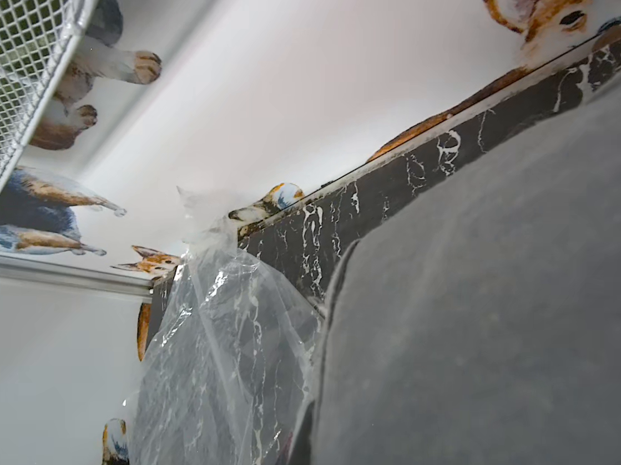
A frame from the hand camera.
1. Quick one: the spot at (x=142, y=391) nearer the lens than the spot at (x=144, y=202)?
no
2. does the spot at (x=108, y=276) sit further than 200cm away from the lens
no
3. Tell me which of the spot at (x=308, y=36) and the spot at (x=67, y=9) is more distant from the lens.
spot at (x=308, y=36)
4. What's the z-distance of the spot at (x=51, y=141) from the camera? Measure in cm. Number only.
46.0
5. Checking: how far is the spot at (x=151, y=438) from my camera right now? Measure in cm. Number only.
71.6
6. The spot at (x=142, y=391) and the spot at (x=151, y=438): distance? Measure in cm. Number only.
9.5
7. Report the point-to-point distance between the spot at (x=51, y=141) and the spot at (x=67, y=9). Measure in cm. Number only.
35.0
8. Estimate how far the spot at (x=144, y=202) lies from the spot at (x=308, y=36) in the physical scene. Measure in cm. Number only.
39.2
